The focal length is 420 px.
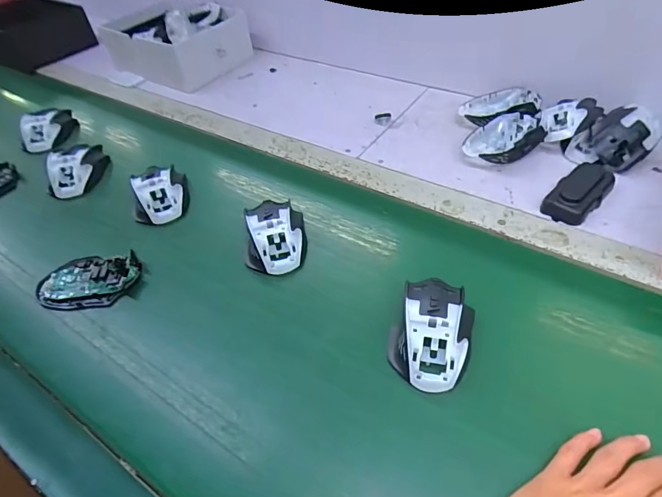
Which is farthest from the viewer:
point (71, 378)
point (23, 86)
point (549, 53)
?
point (23, 86)

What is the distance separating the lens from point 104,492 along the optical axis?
0.337m

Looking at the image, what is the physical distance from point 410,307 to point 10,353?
425 millimetres

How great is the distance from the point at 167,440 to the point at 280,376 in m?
0.107

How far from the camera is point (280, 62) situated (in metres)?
0.877

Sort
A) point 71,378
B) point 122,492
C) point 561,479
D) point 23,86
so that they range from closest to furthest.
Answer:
point 561,479
point 122,492
point 71,378
point 23,86

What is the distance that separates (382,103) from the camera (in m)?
0.726

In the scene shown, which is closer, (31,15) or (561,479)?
(561,479)

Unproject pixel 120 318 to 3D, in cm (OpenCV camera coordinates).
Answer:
(-22.7, 7.6, 46.1)

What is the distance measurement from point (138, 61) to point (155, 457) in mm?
781

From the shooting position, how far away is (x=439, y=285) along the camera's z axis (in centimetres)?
42.5

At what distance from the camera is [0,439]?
385mm

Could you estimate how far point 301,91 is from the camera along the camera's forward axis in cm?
78.4

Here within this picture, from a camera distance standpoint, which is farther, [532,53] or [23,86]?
[23,86]

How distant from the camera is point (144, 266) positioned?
0.503m

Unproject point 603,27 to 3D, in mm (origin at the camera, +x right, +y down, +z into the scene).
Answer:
(380, -307, 579)

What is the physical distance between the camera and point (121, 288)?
0.481 m

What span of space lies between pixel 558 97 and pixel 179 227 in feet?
1.892

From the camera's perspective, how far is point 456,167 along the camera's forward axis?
0.588 m

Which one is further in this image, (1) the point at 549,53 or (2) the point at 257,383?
(1) the point at 549,53

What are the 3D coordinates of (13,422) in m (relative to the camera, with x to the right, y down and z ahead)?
(-0.293, 0.160, 0.397)

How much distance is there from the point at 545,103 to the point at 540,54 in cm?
7.3

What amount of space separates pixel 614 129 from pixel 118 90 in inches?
33.97
